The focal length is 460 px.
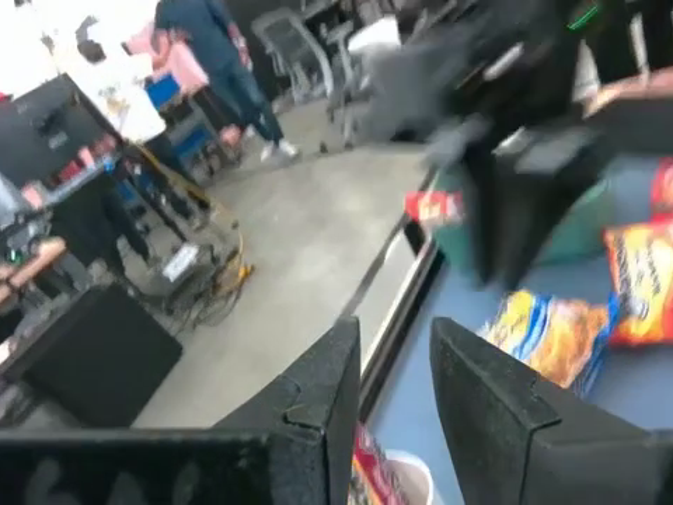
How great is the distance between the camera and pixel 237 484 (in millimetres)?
36

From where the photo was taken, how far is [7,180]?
2574 mm

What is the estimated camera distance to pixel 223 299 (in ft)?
9.352

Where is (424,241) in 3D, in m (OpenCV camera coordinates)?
(0.123, -0.014, 0.632)

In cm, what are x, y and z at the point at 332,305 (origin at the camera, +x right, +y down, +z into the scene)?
(-1.5, 25.4, 219.2)

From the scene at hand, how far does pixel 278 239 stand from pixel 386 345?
8.676 ft

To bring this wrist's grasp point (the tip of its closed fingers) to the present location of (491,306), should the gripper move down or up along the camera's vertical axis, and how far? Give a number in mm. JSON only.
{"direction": "down", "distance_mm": 38}

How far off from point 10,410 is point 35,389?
70.8 cm

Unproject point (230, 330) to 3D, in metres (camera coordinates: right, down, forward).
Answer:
(-0.580, 0.429, 2.517)

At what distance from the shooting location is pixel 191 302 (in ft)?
10.023

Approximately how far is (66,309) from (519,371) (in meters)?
2.647

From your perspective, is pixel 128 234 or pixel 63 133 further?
pixel 128 234

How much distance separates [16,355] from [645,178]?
2577 mm

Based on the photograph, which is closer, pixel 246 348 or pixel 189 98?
pixel 246 348

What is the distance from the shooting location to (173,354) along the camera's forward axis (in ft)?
8.307

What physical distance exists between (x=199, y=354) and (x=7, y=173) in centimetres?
147.4

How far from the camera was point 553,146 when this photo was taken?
0.632 ft

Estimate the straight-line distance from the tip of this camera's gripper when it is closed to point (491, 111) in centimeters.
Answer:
13.9

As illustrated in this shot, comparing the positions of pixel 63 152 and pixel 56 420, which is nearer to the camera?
pixel 56 420

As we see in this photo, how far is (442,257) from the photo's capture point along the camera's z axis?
0.583 meters

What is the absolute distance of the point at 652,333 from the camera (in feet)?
1.100

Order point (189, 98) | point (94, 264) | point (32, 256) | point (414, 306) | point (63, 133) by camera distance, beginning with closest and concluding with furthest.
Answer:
point (414, 306) → point (32, 256) → point (63, 133) → point (94, 264) → point (189, 98)

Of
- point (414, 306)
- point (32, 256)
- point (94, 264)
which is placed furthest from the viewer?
point (94, 264)

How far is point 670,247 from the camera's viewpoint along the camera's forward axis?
36.2 centimetres

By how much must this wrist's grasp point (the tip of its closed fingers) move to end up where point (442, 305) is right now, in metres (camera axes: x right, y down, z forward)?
(0.108, 0.041, 0.413)

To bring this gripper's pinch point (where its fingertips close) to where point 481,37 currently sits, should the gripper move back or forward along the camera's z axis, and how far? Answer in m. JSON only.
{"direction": "forward", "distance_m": 0.064}

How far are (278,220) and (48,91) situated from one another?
1.567 m
